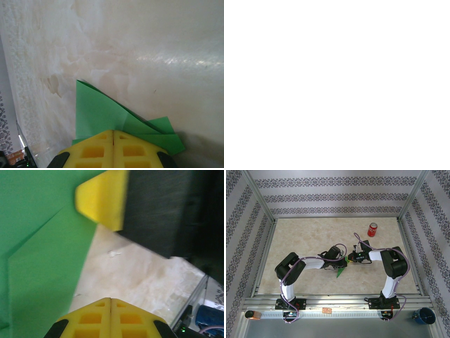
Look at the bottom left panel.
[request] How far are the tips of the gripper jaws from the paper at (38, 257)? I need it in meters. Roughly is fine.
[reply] 0.06 meters.
